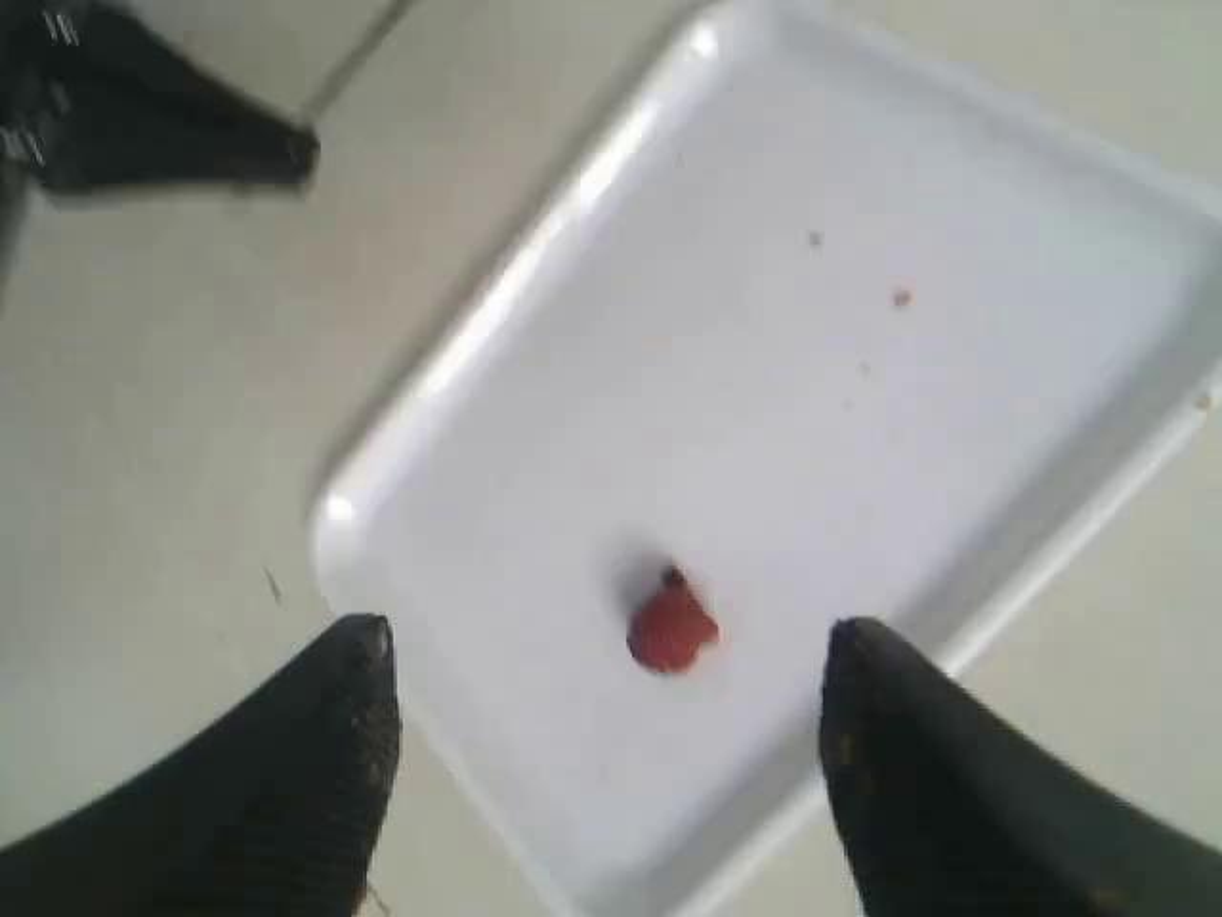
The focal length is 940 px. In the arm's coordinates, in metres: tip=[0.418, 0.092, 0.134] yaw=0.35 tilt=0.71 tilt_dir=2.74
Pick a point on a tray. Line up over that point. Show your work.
Tray: at (846, 335)
Where the gripper would land: (902, 598)
Gap right in the picture ~ -0.015 m
Gap up in the picture ~ 0.073 m
Picture right, in the arm's axes = (cos(yaw), sin(yaw)) = (cos(0.35), sin(0.35)) = (0.939, 0.343)
Picture up, in the arm's axes = (-sin(yaw), cos(yaw)) = (-0.343, 0.939)
Move = gap right * picture right + gap up * picture up = -0.015 * (0.939, 0.343) + 0.073 * (-0.343, 0.939) = (-0.039, 0.063) m
Goal = tip + move = (0.418, 0.092) + (-0.039, 0.063) = (0.379, 0.155) m
Length of the move = sqrt((-0.039)**2 + 0.063**2) = 0.074 m
Already lined up (within 0.02 m)? 0.074 >= 0.02, so no
